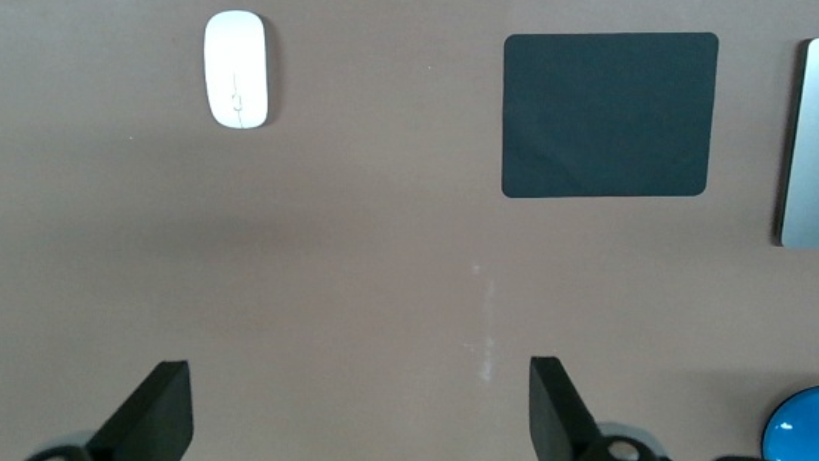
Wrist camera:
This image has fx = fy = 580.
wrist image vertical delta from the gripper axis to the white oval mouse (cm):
13.3 up
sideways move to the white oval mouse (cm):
14.8 to the left
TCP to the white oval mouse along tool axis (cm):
39.9
